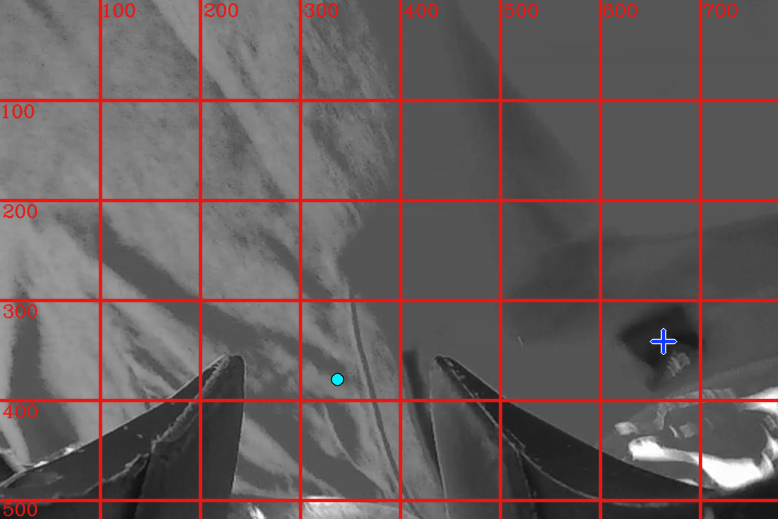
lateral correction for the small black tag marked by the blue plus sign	right
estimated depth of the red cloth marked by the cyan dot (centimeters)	20.4
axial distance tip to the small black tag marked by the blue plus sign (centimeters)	0.5
